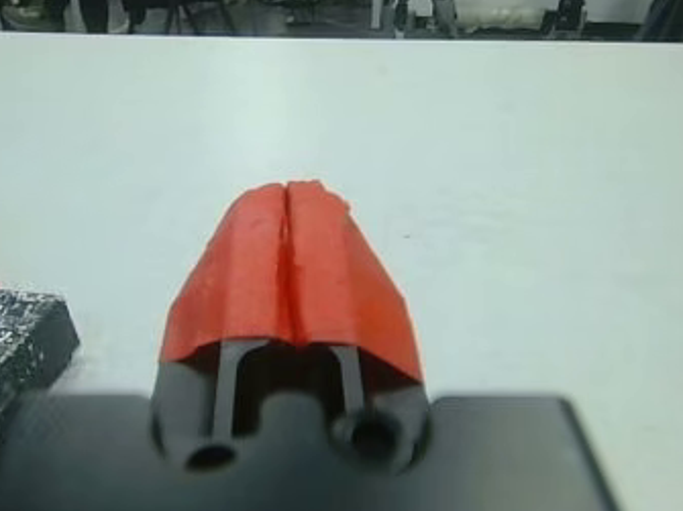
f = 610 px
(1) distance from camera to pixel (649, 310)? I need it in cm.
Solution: 24.8
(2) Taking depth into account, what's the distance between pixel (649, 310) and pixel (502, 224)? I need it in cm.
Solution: 7.8
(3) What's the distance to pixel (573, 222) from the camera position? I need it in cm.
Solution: 30.3
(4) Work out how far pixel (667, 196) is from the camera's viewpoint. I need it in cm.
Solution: 32.4
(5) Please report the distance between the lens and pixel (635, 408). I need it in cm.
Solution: 20.5
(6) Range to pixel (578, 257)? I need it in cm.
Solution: 27.9
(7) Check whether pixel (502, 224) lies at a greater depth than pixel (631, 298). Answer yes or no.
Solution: Yes.
